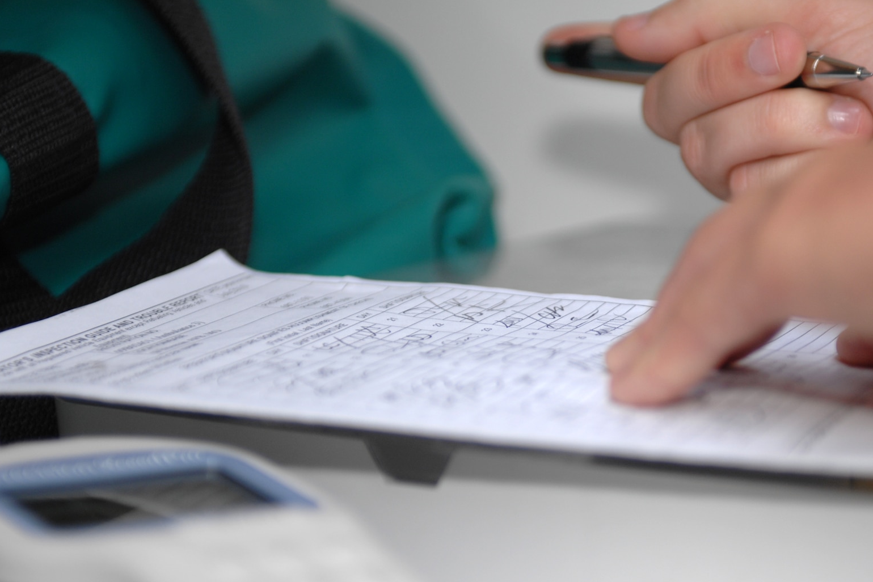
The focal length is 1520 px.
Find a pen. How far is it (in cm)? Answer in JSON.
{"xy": [641, 71], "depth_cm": 60.9}
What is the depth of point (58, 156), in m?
0.503
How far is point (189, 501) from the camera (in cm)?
34.8
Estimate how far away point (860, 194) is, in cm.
34.1
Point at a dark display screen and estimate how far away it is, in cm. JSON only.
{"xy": [136, 498], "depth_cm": 34.9}
